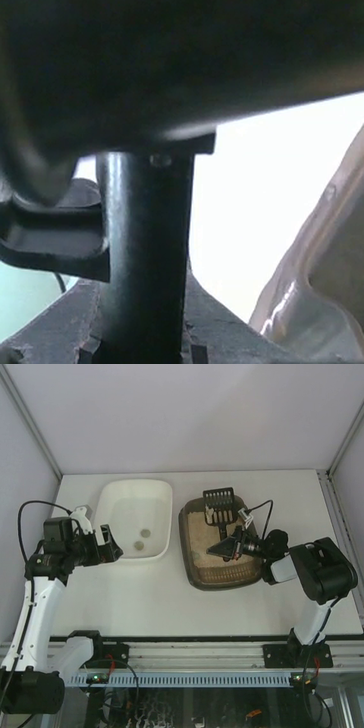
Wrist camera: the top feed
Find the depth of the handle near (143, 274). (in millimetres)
73 millimetres

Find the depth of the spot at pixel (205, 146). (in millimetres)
66 millimetres

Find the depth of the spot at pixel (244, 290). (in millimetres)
409 millimetres

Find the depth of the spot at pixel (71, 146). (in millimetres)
61 millimetres

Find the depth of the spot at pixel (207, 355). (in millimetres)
84 millimetres

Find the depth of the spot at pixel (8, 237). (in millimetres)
93 millimetres

